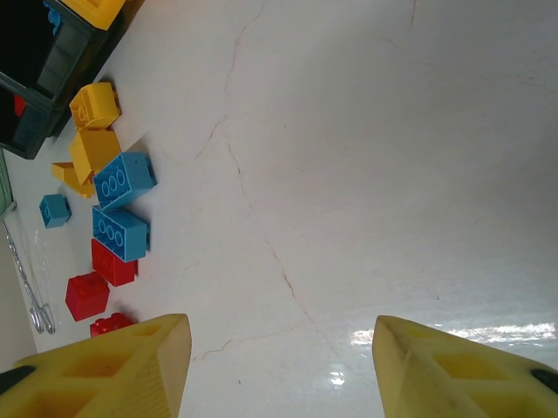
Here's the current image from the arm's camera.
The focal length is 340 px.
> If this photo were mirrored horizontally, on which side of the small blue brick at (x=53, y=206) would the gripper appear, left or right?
left
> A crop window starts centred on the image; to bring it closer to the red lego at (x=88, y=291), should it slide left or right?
left
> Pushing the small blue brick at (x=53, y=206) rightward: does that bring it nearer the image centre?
yes
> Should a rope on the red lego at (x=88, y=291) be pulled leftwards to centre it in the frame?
no
